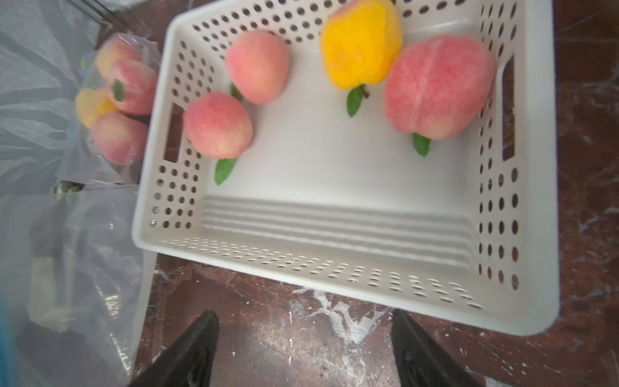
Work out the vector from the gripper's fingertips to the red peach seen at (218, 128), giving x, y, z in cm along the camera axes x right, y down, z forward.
[-9.2, -11.8, 14.1]
